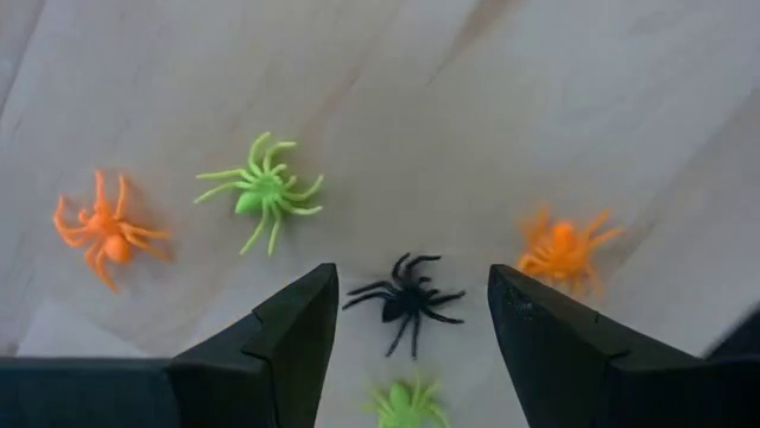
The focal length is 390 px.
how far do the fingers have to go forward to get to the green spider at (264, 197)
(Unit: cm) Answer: approximately 0.7 cm
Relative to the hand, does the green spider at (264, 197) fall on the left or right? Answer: left
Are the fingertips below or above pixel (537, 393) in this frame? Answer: above
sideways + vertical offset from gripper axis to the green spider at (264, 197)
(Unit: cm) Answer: 4.3 cm left / 2.3 cm up
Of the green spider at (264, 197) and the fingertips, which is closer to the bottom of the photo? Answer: the fingertips
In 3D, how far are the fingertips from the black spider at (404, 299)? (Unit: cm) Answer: approximately 1.0 cm
